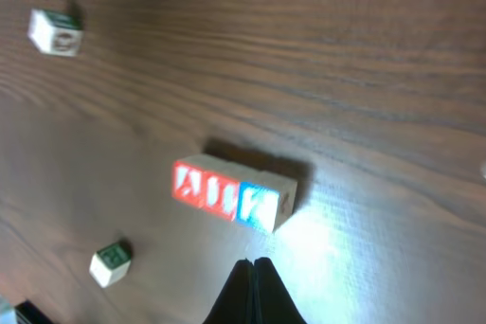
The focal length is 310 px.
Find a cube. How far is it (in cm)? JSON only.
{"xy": [267, 193], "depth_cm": 19.7}
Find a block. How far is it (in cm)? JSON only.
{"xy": [55, 29], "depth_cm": 28.9}
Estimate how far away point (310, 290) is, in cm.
23.3
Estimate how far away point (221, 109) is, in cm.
23.8
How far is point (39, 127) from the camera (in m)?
0.398
